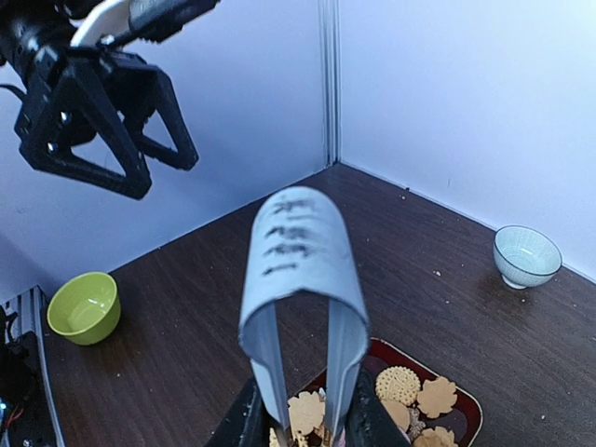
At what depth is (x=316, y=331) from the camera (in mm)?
366

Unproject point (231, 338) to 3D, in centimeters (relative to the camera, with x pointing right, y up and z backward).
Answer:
(-8.7, -14.2, -36.0)

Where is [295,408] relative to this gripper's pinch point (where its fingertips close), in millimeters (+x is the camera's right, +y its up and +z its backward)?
(-8, -120, -168)

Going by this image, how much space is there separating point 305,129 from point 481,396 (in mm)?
622

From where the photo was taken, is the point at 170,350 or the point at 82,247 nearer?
the point at 170,350

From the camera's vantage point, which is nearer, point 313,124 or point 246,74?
point 246,74

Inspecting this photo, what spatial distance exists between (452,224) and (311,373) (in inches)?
14.56

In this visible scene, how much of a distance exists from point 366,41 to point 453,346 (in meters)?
0.58

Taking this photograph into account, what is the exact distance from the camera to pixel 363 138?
0.71 meters

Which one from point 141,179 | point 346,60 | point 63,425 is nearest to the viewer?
point 141,179

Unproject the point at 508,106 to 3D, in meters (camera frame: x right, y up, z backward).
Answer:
(0.342, 0.191, -0.424)

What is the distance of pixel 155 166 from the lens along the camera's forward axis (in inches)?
20.09

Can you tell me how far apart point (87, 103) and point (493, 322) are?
46.2cm

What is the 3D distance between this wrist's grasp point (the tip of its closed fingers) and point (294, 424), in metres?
0.20

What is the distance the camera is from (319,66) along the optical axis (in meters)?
0.65

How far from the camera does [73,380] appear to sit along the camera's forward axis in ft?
0.95

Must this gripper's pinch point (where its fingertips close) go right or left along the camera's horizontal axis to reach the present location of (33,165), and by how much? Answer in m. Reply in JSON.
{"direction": "left", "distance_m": 0.156}

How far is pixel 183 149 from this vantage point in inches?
8.53

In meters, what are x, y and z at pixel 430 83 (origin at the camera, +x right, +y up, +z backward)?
(0.238, 0.258, -0.519)

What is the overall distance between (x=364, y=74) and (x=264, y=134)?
25.3 cm

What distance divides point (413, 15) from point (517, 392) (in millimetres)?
613

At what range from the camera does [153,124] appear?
1.552ft

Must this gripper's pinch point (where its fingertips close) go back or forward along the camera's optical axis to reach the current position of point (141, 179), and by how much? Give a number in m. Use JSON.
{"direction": "forward", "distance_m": 0.062}

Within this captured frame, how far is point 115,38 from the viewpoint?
0.14m

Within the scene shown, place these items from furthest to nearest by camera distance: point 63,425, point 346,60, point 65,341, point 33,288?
point 346,60 > point 33,288 > point 65,341 > point 63,425

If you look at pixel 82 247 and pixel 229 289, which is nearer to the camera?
pixel 229 289

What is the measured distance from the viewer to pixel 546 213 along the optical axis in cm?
43.8
